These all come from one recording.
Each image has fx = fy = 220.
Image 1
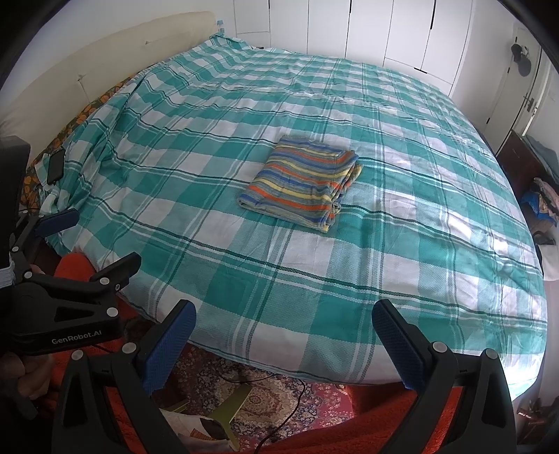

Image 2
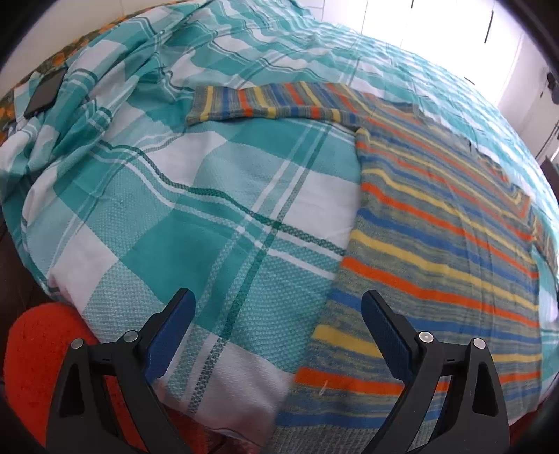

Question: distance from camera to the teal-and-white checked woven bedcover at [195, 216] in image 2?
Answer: 0.159m

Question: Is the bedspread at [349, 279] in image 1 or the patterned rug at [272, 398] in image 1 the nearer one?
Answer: The bedspread

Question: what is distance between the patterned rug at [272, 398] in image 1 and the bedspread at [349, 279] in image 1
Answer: 0.559m

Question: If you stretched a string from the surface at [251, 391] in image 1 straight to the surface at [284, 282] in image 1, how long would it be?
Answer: 0.539m

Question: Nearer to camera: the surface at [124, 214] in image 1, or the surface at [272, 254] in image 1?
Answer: The surface at [272, 254] in image 1

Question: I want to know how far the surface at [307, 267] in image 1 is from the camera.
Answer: 0.339m

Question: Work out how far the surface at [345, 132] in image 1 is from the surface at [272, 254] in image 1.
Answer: 0.431m

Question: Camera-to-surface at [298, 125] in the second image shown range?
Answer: 0.236m

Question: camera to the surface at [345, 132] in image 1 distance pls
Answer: 0.545m

